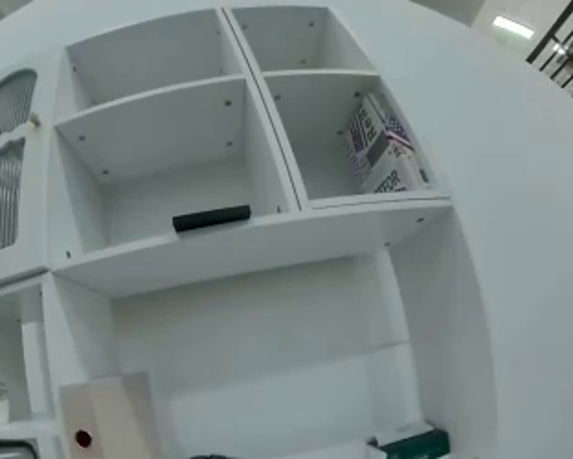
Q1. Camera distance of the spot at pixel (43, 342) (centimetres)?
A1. 46.4 centimetres

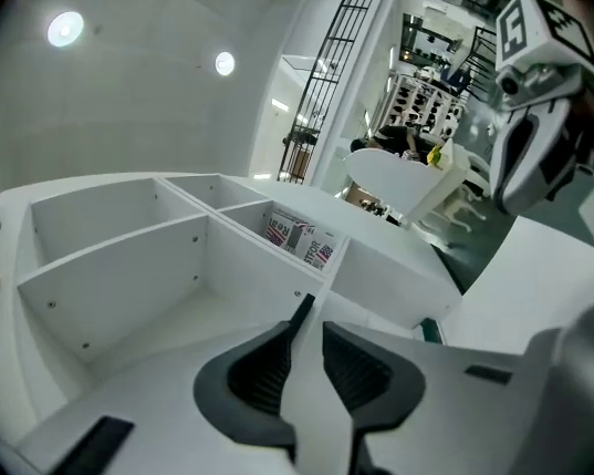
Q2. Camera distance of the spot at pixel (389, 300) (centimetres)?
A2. 56.9 centimetres

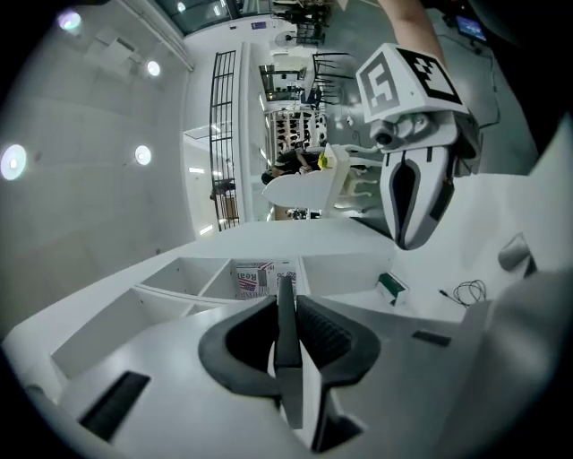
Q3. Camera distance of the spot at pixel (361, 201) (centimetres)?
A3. 224.5 centimetres

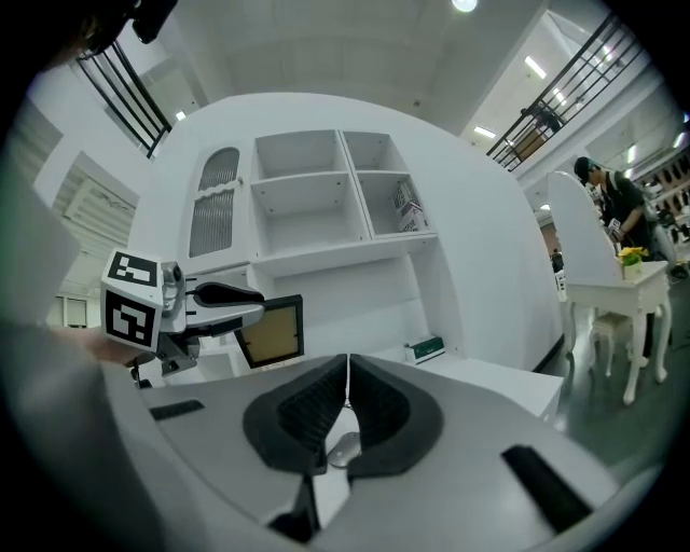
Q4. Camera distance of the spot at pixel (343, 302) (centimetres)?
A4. 76.1 centimetres

